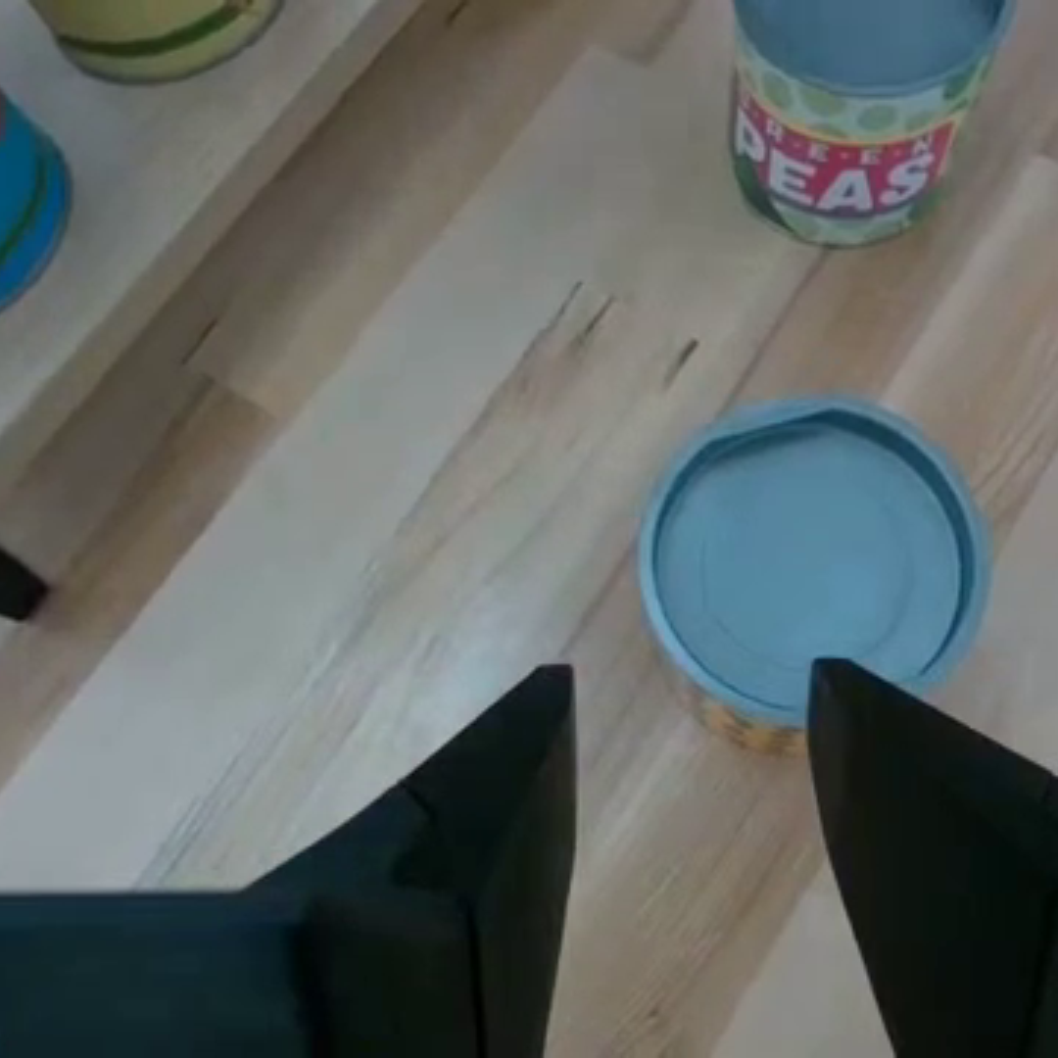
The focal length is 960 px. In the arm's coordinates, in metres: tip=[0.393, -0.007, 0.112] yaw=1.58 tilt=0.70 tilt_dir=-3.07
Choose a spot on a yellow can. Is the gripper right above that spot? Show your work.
Yellow can: pixel (107, 45)
Going straight down, the gripper lands at: (676, 797)
Gap right in the picture: about -0.136 m
Gap up in the picture: about 0.176 m
Picture right, in the arm's axes = (cos(yaw), sin(yaw)) = (cos(1.58), sin(1.58)) = (-0.009, 1.000)
Picture up, in the arm's axes = (-sin(yaw), cos(yaw)) = (-1.000, -0.009)
Move = gap right * picture right + gap up * picture up = -0.136 * (-0.009, 1.000) + 0.176 * (-1.000, -0.009) = (-0.175, -0.138) m
New position = tip + move = (0.393, -0.007) + (-0.175, -0.138) = (0.218, -0.145) m
Length of the move = sqrt((-0.175)^2 + (-0.138)^2) = 0.223 m
Lined up (within 0.02 m)? 0.223 >= 0.02, so no
